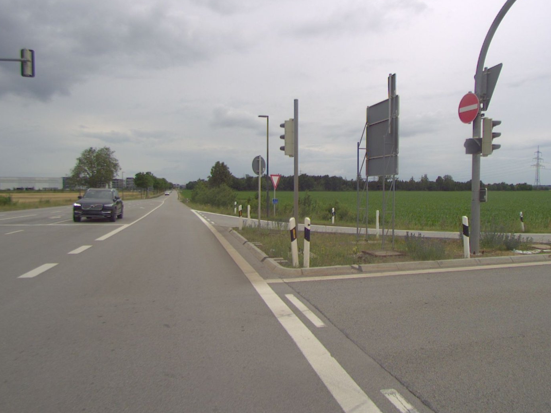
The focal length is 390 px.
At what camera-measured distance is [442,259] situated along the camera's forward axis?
841 centimetres

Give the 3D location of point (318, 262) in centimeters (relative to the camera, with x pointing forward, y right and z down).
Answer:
(872, 95, 119)

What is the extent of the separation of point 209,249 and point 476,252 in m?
6.93

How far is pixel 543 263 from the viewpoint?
329 inches

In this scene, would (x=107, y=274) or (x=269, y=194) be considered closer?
(x=107, y=274)

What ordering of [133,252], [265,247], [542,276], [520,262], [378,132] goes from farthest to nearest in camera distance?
[378,132]
[265,247]
[133,252]
[520,262]
[542,276]

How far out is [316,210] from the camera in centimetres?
3015

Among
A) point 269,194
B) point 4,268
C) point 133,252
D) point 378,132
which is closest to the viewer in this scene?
point 4,268

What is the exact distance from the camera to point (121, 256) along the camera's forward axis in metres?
9.42

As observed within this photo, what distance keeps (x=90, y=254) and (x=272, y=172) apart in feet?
62.9

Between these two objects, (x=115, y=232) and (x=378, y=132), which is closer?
(x=378, y=132)

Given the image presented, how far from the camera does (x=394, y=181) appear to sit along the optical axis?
1162cm

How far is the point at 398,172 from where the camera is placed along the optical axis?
38.0ft

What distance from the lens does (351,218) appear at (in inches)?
994

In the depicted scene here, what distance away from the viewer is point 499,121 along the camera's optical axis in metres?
9.71

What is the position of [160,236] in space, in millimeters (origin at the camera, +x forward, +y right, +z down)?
(13979, -3940, 987)

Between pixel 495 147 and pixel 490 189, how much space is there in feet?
3.41

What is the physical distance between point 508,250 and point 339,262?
4626mm

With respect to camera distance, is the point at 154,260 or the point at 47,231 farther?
the point at 47,231

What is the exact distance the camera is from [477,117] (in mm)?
9700

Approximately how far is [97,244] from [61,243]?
41.1 inches

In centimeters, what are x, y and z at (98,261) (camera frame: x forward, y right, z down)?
(871, -374, 112)

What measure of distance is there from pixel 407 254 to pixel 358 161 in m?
4.94
